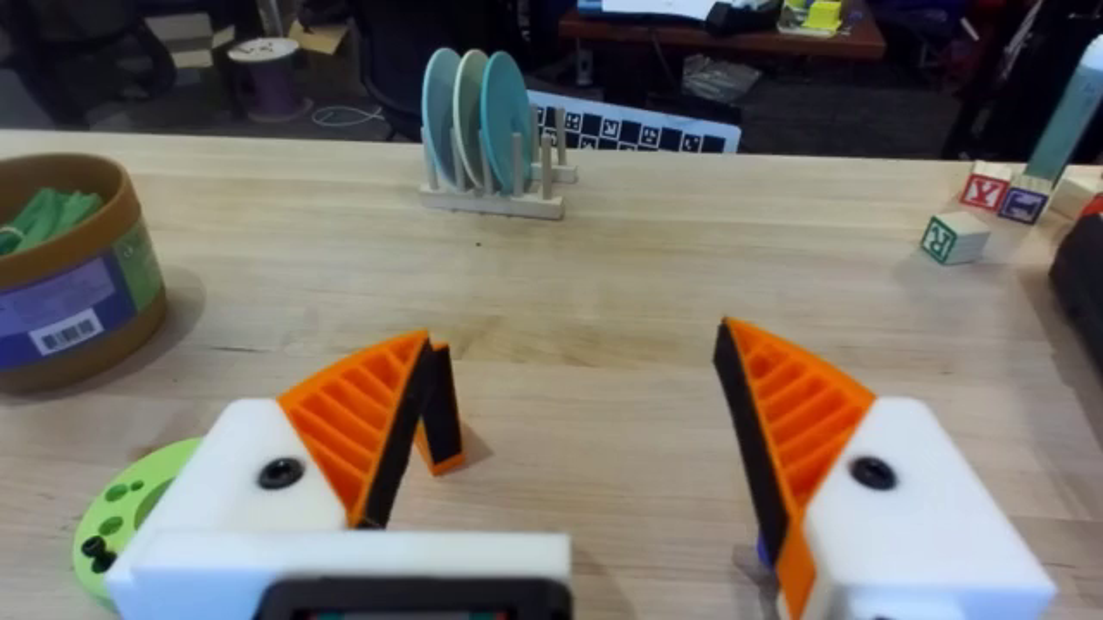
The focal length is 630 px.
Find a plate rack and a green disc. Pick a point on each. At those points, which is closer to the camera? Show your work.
Plate rack: at (497, 202), depth ≈ 53.9 cm
Green disc: at (130, 507), depth ≈ 30.0 cm
Comparison: 30.0 < 53.9
Answer: green disc
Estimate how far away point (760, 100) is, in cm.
304.5
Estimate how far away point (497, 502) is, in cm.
32.6
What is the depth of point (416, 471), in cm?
34.0
